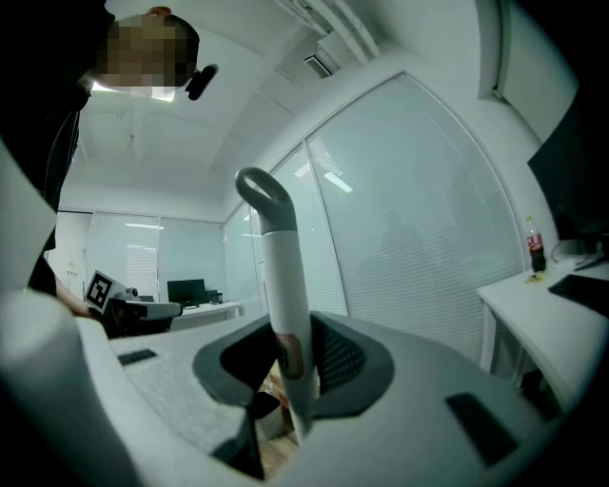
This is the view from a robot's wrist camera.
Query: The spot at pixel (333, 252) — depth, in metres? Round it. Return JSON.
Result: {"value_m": 1.05}
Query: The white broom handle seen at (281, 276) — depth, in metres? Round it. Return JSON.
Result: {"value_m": 0.08}
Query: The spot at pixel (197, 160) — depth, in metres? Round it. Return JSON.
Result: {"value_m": 2.28}
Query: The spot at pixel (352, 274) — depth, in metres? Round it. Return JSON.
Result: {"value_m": 0.95}
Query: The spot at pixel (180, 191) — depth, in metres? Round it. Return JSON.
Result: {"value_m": 2.16}
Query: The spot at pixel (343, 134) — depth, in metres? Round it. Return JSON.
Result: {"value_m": 1.00}
